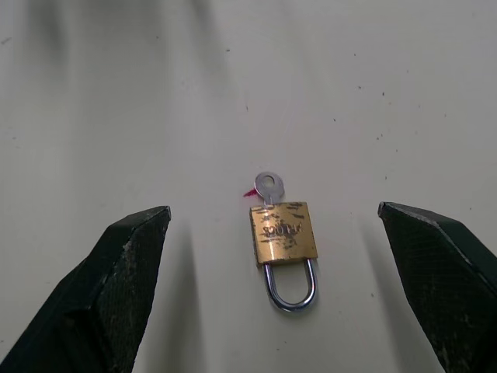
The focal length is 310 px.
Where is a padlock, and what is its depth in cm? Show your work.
Pixel: (282, 228)
Edges: (270, 172), (297, 310)
Span in the image = sqrt((297 - 270)^2 + (310 - 172)^2) = 141 px
Physical span: about 5.9 cm
Depth = focal length * physical span / span in the image = 310 * 5.9 / 141 = 13.0 cm
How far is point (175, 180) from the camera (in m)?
0.135
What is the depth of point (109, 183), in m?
0.132
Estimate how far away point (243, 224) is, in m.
0.129
